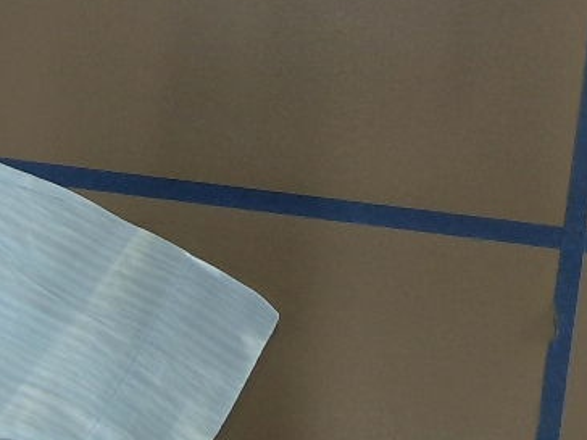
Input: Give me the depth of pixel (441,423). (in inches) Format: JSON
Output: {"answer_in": 13.5}
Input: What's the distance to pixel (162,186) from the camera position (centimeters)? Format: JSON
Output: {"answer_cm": 34.8}
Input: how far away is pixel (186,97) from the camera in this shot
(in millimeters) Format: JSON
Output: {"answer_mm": 346}
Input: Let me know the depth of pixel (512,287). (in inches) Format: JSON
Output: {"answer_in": 13.4}
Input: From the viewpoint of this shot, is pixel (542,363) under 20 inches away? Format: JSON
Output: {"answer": true}
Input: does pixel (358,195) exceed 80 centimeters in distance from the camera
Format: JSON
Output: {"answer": false}
